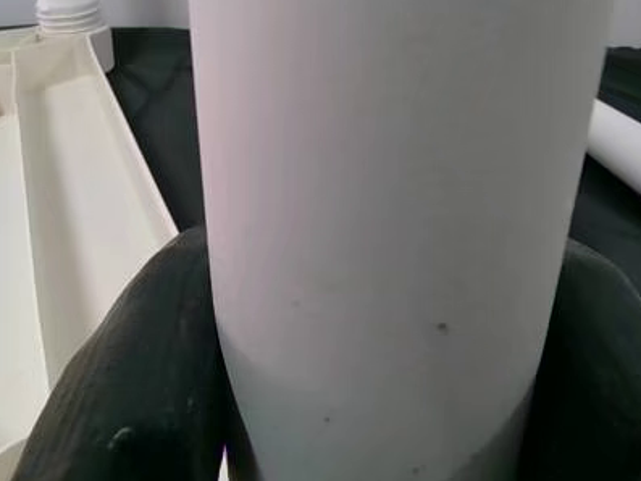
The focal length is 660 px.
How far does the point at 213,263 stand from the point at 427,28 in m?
0.03

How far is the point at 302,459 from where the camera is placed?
0.07 m

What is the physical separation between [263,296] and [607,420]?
1.28 inches

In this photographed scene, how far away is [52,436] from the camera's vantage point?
0.06m

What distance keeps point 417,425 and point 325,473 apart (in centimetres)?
1.1

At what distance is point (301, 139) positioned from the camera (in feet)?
0.17

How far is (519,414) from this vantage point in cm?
6.8

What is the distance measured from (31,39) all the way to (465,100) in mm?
497

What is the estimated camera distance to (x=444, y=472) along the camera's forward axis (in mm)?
65

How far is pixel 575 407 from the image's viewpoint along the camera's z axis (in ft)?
0.21

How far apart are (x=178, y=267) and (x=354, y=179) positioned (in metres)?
0.03

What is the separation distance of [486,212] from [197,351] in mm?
30

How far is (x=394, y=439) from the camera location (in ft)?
0.20

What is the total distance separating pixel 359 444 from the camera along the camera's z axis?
0.06 meters

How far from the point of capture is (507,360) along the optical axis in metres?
0.06

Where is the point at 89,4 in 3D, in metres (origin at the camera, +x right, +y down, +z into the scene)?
(-0.183, -0.187, 0.498)

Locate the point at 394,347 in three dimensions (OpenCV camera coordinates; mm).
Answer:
(6, 9, 58)

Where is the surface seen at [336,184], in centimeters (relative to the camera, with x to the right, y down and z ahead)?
(0.1, -0.5, 5.3)
